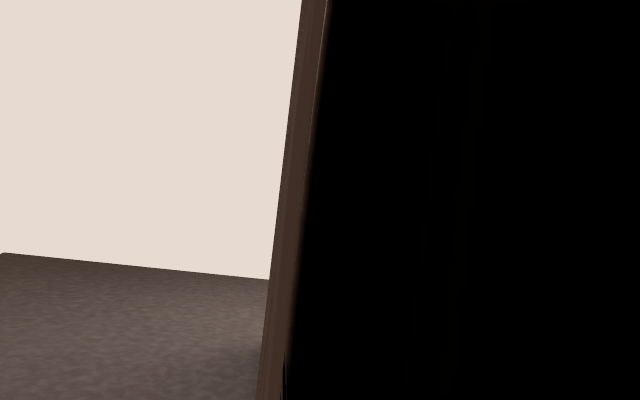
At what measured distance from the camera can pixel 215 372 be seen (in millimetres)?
1970

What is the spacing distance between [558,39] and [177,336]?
93.15 inches

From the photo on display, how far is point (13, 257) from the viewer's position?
3.577m

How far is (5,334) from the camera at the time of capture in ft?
6.902

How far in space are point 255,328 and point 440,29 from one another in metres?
2.403

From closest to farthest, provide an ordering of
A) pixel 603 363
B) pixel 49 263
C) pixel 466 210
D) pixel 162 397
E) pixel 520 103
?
pixel 603 363, pixel 520 103, pixel 466 210, pixel 162 397, pixel 49 263

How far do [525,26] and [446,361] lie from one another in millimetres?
174

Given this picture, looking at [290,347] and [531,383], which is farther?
[290,347]

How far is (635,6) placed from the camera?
154 mm

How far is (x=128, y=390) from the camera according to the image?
1.727 m

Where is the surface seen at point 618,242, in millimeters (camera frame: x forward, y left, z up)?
(150, -88, -13)

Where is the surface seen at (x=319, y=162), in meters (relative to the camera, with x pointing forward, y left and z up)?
(1.397, 0.001, 0.103)

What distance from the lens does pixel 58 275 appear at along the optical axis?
126.50 inches

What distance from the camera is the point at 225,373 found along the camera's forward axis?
1972mm

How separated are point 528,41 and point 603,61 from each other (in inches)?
2.39

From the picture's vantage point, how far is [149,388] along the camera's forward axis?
176.1cm

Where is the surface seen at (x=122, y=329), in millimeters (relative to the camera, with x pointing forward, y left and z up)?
(2339, 912, -598)

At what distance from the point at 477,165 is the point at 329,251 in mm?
648

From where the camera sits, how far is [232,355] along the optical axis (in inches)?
85.61

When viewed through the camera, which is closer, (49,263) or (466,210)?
(466,210)

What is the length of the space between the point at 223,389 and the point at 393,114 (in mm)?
1594

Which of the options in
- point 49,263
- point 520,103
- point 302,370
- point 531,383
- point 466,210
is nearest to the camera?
point 531,383
